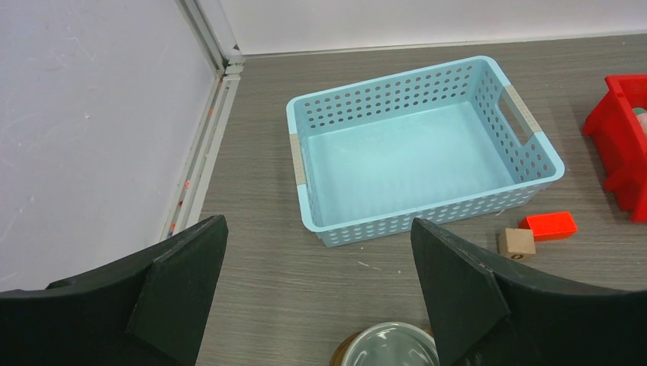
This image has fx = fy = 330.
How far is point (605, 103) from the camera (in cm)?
42.8
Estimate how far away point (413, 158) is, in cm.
48.5
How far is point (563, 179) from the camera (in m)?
0.438
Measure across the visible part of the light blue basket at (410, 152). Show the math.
True span: about 29.4 cm
Edge pixels: (296, 175), (536, 123)
Apparent span = sqrt((536 - 296)^2 + (175 - 123)^2) = 246 px
